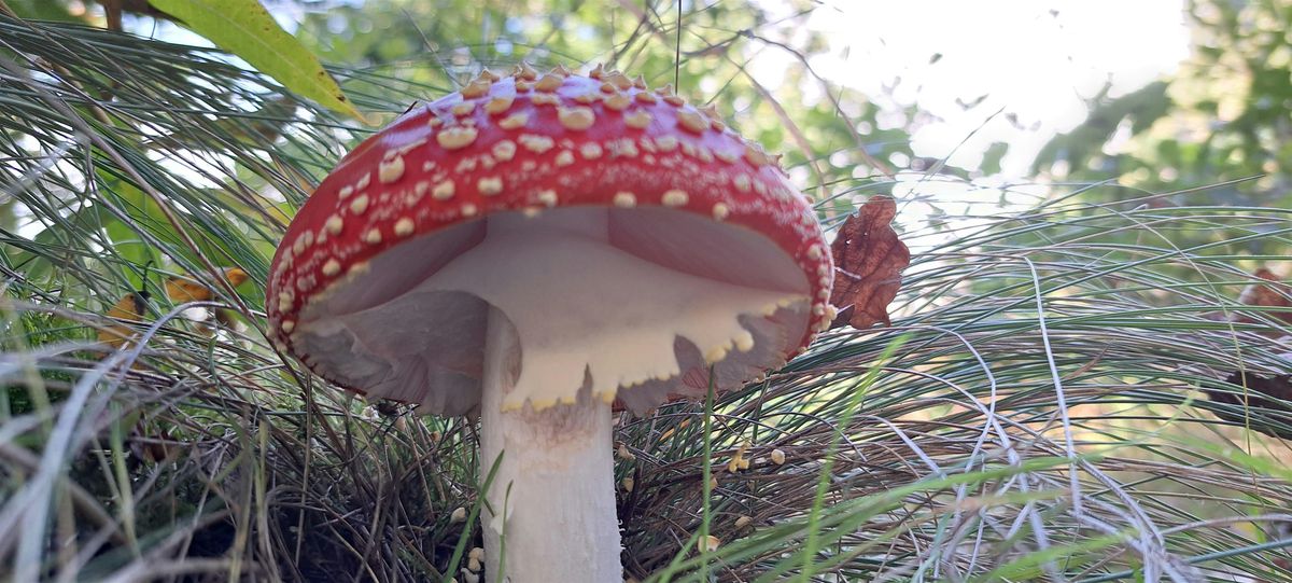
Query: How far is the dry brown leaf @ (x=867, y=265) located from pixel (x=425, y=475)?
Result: ~0.137 metres
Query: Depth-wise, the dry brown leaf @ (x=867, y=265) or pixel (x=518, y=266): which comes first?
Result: pixel (x=518, y=266)
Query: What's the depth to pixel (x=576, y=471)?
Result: ~0.201 metres
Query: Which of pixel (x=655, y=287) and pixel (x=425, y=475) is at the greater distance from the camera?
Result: pixel (x=425, y=475)
